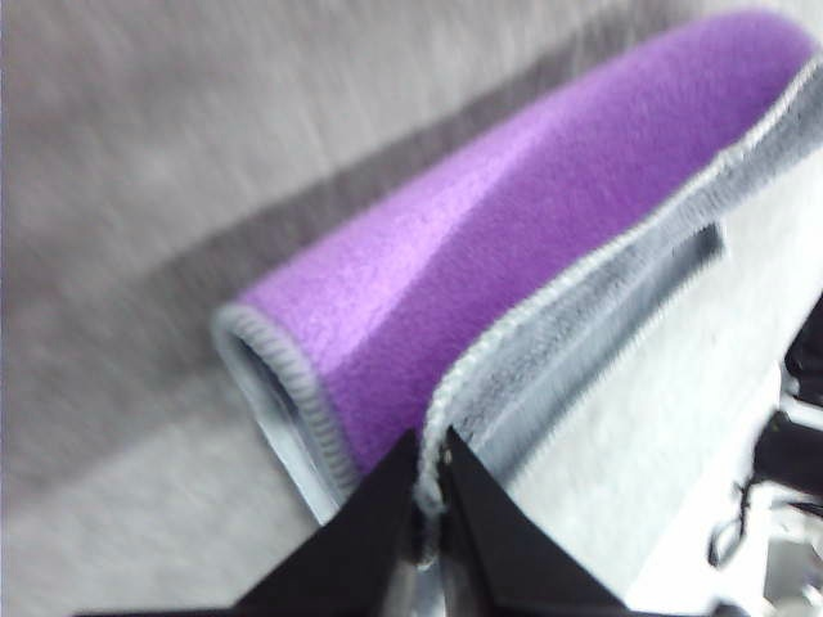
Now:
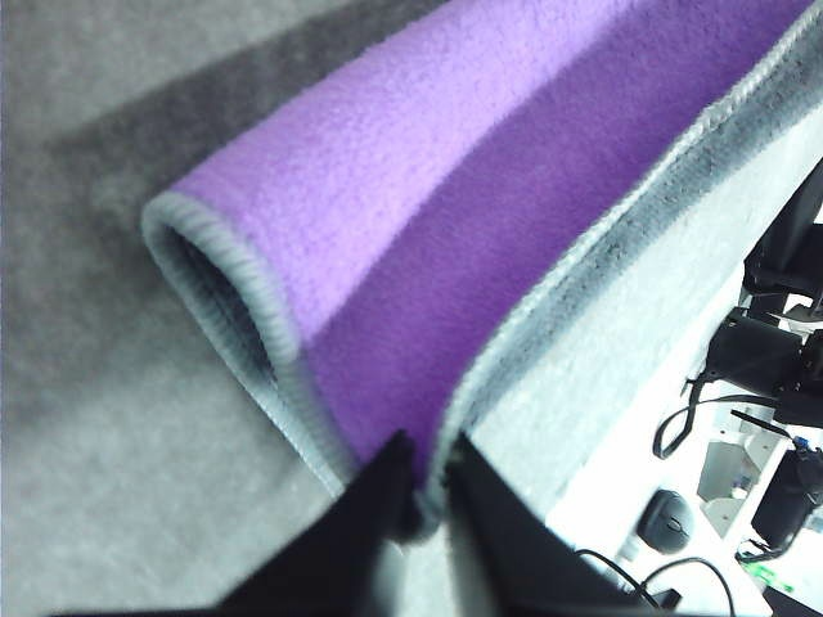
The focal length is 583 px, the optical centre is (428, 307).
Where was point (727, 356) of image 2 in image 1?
[775, 460]
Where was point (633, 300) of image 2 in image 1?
[671, 416]
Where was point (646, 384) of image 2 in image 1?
[693, 496]
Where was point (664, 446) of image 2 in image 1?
[719, 553]
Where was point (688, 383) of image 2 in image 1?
[738, 490]
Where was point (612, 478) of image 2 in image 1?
[668, 595]
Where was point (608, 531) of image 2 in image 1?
out of view
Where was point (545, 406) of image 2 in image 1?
[594, 529]
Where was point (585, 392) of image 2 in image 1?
[633, 510]
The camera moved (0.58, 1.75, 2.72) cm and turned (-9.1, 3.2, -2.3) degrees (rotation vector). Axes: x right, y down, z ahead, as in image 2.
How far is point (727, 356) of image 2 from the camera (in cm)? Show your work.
Match in image 1: (775, 460)
Lens distortion: small
Corrected for the turn = (775, 460) rotated by (9.1, -3.2, 2.3) degrees = (719, 373)
Disparity in y = 373 − 356 = 17 px
Pixels from centre = 373 − 307 = 66 px
Depth = (focal length × move down − pixels from centre × move ahead) ÷ disparity = (583 × 1.75 − 66 × 2.72) ÷ 17 = (1020.25 − 179.52) ÷ 17 = 840.73 ÷ 17 = 49.5 cm
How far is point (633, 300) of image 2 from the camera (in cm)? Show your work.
Match in image 1: (671, 416)
Lens distortion: small
Corrected for the turn = (671, 416) rotated by (9.1, -3.2, 2.3) degrees = (627, 329)
Disparity in y = 329 − 300 = 29 px
Pixels from centre = 329 − 307 = 22 px
Depth = (focal length × move down − pixels from centre × move ahead) ÷ disparity = (583 × 1.75 − 22 × 2.72) ÷ 29 = (1020.25 − 59.84) ÷ 29 = 960.41 ÷ 29 = 33.1 cm
